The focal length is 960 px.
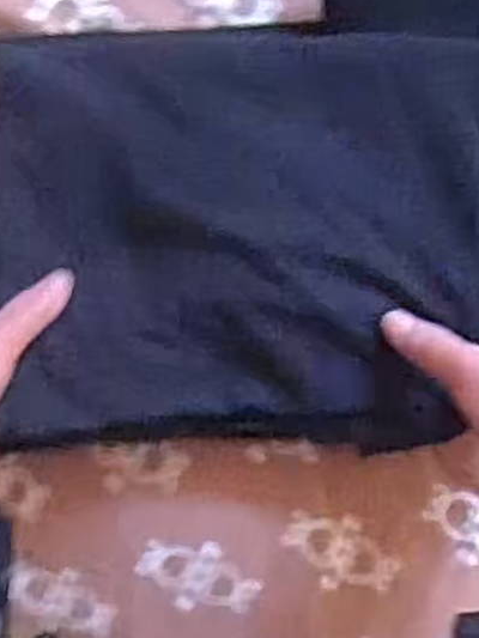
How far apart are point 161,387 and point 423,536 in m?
0.201

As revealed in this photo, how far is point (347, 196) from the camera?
0.564 m

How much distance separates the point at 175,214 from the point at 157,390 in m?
0.108

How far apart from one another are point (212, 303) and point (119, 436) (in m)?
0.113

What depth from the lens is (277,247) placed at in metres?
0.561

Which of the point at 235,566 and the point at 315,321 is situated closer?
the point at 315,321

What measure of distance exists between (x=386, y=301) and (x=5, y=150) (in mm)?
248

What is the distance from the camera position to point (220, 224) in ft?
1.835

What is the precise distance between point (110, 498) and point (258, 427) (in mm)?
110

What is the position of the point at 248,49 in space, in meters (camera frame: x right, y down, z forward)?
(0.005, -0.154, 0.539)

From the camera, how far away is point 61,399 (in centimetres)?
57.2

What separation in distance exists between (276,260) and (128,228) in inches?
3.50

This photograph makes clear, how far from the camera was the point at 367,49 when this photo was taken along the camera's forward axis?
54.9 centimetres

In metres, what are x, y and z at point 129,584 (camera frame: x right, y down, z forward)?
(-0.073, 0.175, 0.644)

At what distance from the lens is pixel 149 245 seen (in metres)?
0.562

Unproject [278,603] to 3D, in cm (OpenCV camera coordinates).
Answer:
(2.5, 18.5, 63.6)

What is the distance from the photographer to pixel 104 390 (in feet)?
1.892

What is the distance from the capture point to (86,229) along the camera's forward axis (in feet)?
1.844

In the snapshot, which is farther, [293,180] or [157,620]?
[157,620]

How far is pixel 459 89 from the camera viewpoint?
56.1 centimetres

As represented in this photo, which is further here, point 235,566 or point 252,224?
point 235,566
